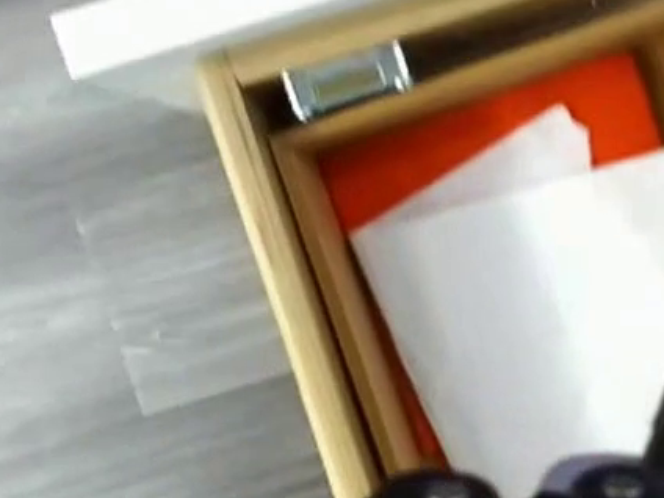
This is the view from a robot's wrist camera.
Check if the point at column 55, row 407 is closer to camera than the point at column 611, row 426. Answer yes or no. no
Depth to the point at column 185, row 348, please. 1.22 m
Checking: how far is the point at column 61, row 487 from my camera right now? 1.25 m
How far does the point at column 412, row 445 lie from the point of view of this shot? 0.44 m
Estimate depth: the point at column 157, row 107. 1.22 m
Compute the depth of the point at column 431, row 85 in camera coordinates. 0.40 m
I need the actual distance from the point at column 157, row 107 to the point at column 61, row 487, not the on-screen one. 0.40 m
How much distance lies between the point at column 412, row 445 and the point at column 431, row 85, point to point? 0.14 m
